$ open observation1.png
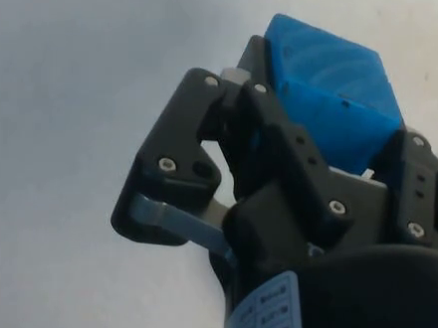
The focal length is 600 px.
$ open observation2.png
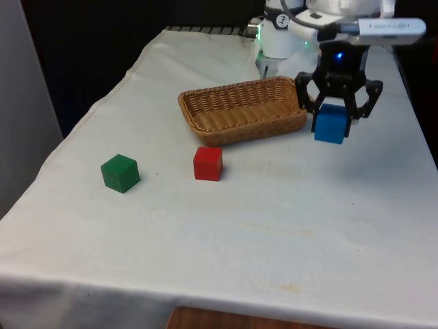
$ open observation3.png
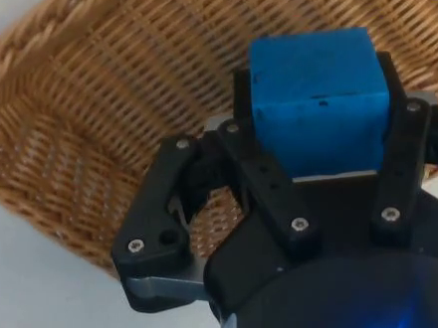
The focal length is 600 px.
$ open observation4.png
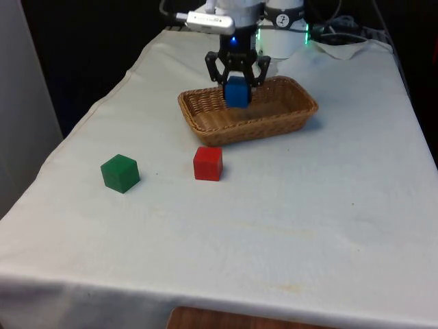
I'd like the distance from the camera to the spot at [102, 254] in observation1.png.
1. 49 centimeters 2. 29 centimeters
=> 1
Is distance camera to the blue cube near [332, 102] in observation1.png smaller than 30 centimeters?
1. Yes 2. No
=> 1
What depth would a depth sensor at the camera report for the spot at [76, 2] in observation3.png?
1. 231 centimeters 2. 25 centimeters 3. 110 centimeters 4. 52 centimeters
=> 2
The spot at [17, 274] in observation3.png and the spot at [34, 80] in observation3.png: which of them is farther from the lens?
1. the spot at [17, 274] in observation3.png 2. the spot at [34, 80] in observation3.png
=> 1
